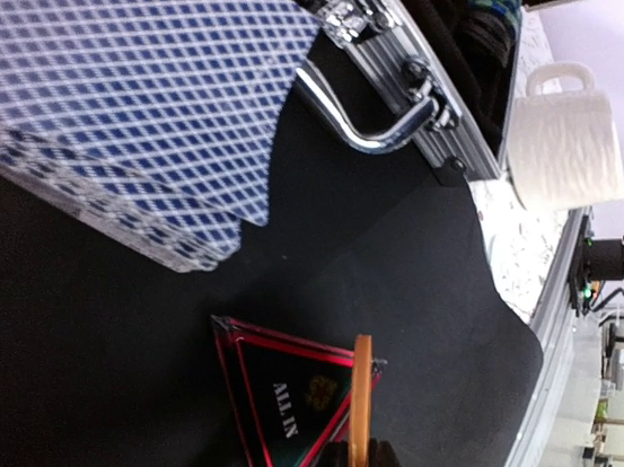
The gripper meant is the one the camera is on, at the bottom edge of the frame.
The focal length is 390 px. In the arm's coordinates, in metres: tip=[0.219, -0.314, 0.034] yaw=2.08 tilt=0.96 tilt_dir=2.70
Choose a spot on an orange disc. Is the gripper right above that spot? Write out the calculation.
Orange disc: pixel (359, 413)
Spot straight below the gripper: (295, 431)
Gap right in the image ≈ -0.009 m (measured in the arm's xy plane; from this camera angle, the point appears right of the landing spot)
Gap up in the image ≈ 0.017 m
Image right, in the arm's axes = (cos(yaw), sin(yaw)) = (cos(2.08), sin(2.08)) = (-0.487, 0.873)
Image up, in the arm's axes = (-sin(yaw), cos(yaw)) = (-0.873, -0.487)
Move = gap right * image right + gap up * image up = -0.009 * (-0.487, 0.873) + 0.017 * (-0.873, -0.487) = (-0.010, -0.016) m
Goal = tip + move = (0.219, -0.314) + (-0.010, -0.016) = (0.209, -0.330) m
Distance to move = sqrt((-0.010)^2 + (-0.016)^2) = 0.019 m
Lined up (within 0.02 m)? 0.019 < 0.02, so yes
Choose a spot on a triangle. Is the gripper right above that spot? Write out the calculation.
Triangle: pixel (287, 381)
Spot straight below the gripper: (295, 431)
Gap right in the image ≈ -0.002 m
Gap up in the image ≈ 0.017 m
Image right, in the arm's axes = (cos(yaw), sin(yaw)) = (cos(2.08), sin(2.08)) = (-0.487, 0.873)
Image up, in the arm's axes = (-sin(yaw), cos(yaw)) = (-0.873, -0.487)
Move = gap right * image right + gap up * image up = -0.002 * (-0.487, 0.873) + 0.017 * (-0.873, -0.487) = (-0.014, -0.010) m
Goal = tip + move = (0.219, -0.314) + (-0.014, -0.010) = (0.205, -0.324) m
Distance to move = sqrt((-0.014)^2 + (-0.010)^2) = 0.017 m
Lined up (within 0.02 m)? 0.017 < 0.02, so yes
